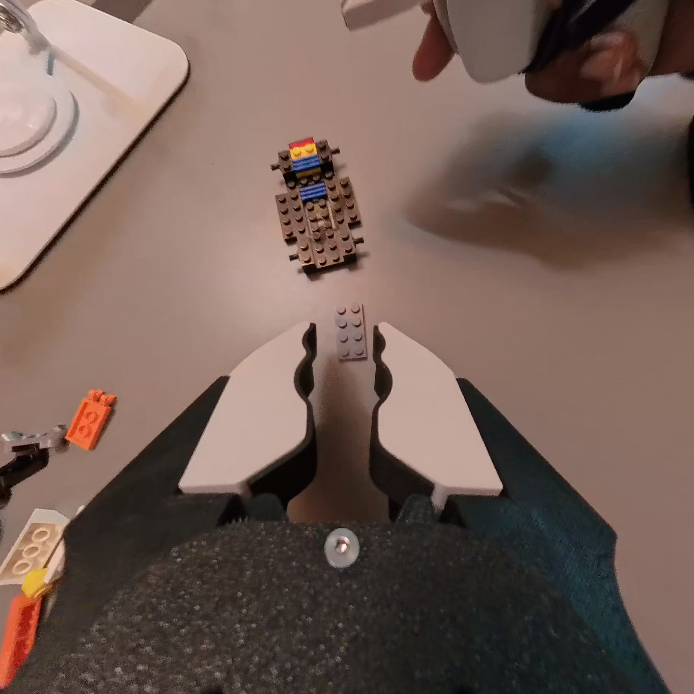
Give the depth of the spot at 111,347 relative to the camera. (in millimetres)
175 millimetres
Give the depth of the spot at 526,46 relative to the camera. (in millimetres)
111 millimetres
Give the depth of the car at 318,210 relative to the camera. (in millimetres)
184 millimetres
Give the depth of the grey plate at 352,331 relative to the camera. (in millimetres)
165 millimetres
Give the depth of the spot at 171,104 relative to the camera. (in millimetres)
211 millimetres
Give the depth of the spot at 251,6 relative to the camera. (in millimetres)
225 millimetres
